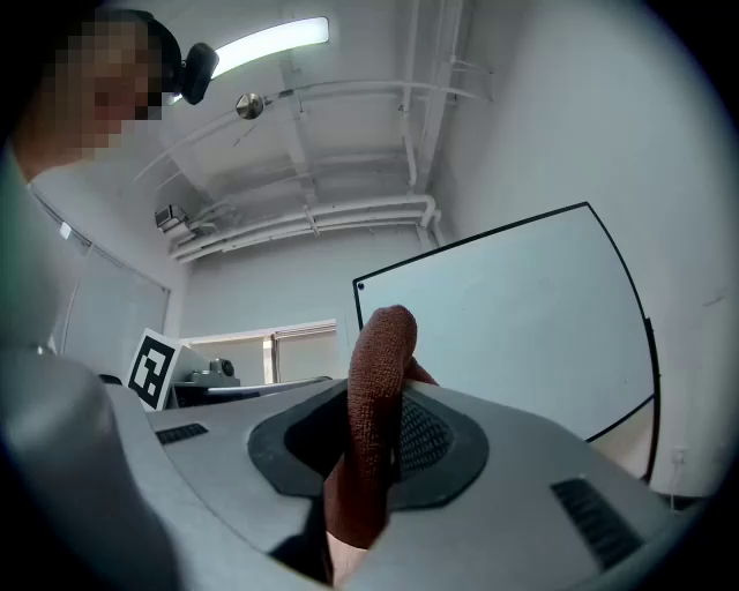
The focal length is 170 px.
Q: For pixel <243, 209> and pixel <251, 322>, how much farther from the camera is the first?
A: The depth gap between pixel <251, 322> and the farther pixel <243, 209> is 0.36 meters.
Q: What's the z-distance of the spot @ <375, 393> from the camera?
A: The spot @ <375, 393> lies at roughly 0.08 meters from the camera.
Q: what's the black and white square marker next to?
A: it's next to some grey equipment, over on the left side.
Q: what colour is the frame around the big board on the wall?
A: the frame is black.
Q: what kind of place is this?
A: an indoor room with white walls and exposed pipes
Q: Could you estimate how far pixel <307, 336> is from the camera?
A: Pixel <307, 336> appears at a camera distance of 1.83 meters.
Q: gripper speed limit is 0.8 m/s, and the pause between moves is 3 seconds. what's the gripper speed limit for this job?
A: the gripper speed limit is 0.8 m/s.
